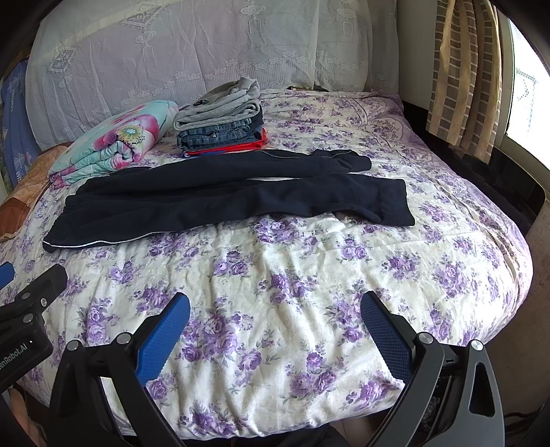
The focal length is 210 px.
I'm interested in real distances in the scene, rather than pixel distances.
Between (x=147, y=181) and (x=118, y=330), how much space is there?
27.6cm

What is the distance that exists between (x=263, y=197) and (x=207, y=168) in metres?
0.143

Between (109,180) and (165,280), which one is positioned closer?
(165,280)

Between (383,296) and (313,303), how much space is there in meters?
0.082

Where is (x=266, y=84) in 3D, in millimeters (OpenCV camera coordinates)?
(-37, -591, 682)

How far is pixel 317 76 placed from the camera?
0.677m

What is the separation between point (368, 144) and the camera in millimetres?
607

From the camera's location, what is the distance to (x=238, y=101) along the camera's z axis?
0.440m

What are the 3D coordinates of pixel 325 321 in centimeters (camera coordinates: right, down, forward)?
(4.8, 8.6, 19.4)

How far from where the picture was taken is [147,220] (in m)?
0.265

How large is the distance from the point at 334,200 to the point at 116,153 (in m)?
0.572

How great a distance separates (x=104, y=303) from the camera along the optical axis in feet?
0.614

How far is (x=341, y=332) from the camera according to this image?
18.4 cm

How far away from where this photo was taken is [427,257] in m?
0.251

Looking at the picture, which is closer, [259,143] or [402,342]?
[402,342]

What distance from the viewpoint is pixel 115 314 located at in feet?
0.601

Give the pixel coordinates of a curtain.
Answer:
[464,76]

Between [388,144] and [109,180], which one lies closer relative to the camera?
[109,180]
